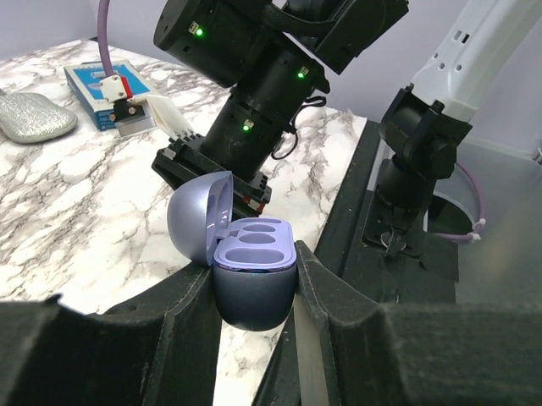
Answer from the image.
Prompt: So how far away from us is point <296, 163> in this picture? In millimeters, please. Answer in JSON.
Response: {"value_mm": 505}

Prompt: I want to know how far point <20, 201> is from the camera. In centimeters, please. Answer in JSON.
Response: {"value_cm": 37.6}

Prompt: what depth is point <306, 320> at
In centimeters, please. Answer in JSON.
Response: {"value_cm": 8.4}

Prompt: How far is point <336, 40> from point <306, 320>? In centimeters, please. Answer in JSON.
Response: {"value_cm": 21.2}

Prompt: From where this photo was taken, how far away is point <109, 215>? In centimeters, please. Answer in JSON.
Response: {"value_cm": 37.8}

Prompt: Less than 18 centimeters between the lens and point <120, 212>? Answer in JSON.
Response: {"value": false}

